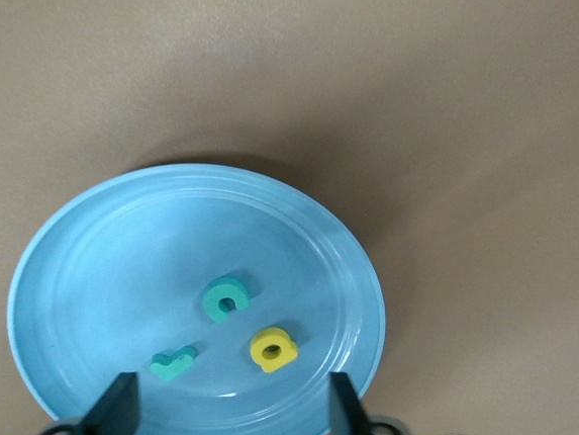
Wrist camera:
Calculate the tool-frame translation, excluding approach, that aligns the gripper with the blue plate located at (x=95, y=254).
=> In the end effector's frame, pointing the fingers straight at the blue plate located at (x=95, y=254) calls for a shift of 7.6 centimeters left and 5.0 centimeters up.
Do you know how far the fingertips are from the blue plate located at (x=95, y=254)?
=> Straight-line range from the fingertips to the blue plate located at (x=95, y=254): 10.2 centimeters.
